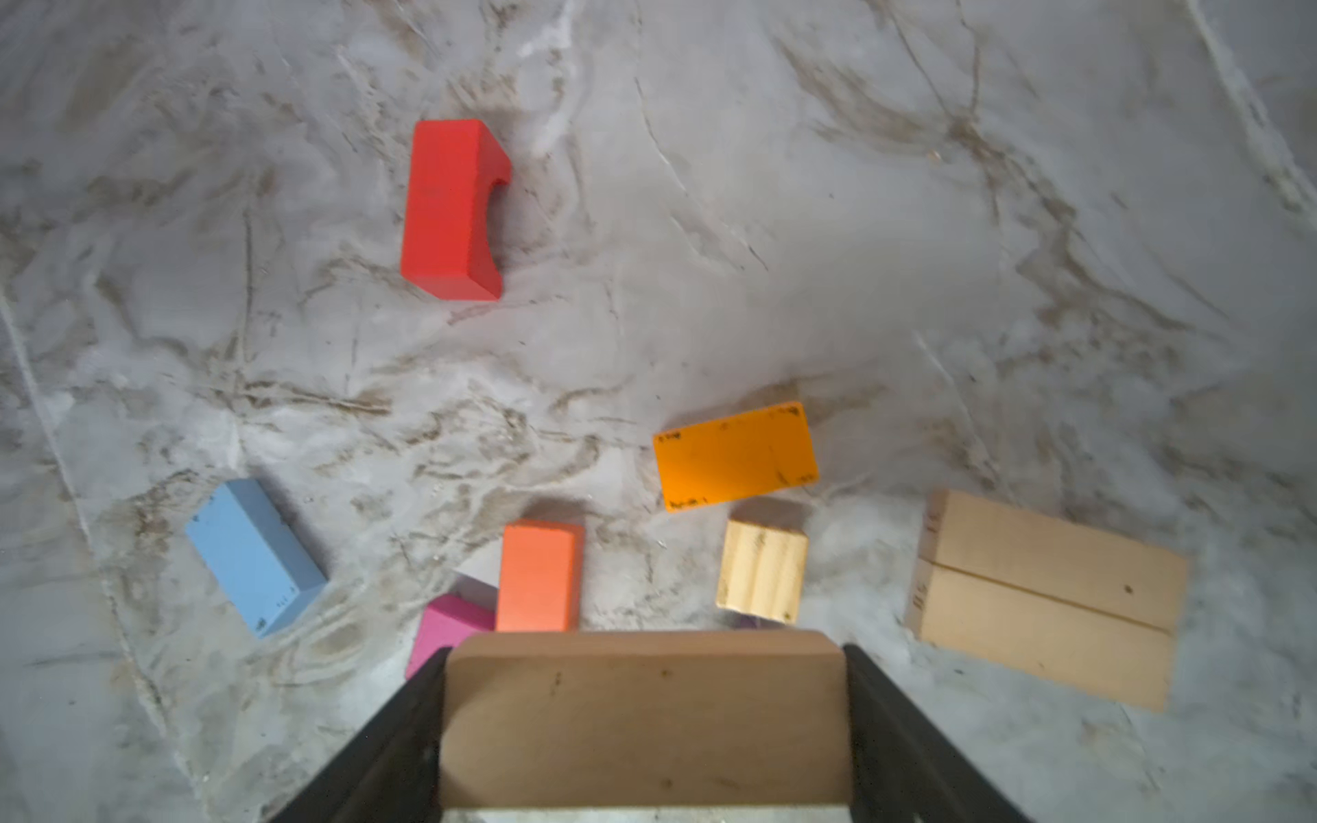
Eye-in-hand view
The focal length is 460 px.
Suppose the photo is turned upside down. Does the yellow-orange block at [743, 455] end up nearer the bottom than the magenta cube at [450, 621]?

Yes.

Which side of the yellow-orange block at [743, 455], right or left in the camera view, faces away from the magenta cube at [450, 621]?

Right.

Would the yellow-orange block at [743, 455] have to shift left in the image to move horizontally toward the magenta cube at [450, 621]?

Yes.

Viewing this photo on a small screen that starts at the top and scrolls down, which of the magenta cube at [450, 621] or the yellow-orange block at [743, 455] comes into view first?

The yellow-orange block.

